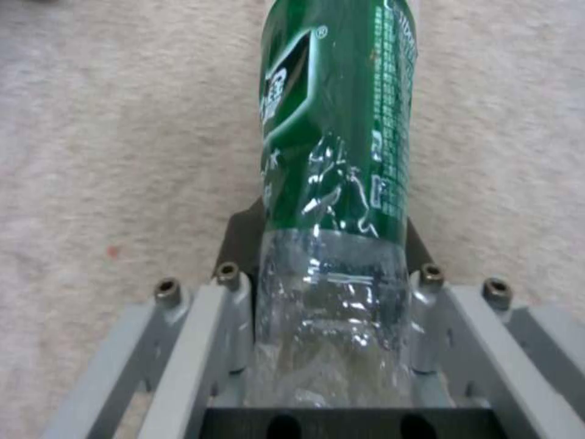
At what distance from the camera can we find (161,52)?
0.604ft

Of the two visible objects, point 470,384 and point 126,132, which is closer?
point 470,384

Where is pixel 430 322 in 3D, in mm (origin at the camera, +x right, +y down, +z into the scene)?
(40, 21, 86)

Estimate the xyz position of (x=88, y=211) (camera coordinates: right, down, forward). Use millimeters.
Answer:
(-116, -5, 168)

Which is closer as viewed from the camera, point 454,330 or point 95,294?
point 454,330

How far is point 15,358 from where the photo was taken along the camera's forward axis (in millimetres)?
150

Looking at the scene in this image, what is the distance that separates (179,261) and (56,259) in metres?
0.07

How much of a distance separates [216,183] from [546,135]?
0.627ft

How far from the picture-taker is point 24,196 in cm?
16.5

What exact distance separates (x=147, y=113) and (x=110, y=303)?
85 millimetres

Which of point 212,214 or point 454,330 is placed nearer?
point 454,330

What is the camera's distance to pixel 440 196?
0.16 meters

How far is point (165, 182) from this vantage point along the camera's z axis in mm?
174

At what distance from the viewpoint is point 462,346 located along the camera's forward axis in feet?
0.23

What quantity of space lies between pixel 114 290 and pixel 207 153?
76 millimetres

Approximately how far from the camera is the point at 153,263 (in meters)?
0.17

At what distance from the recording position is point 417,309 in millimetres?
87
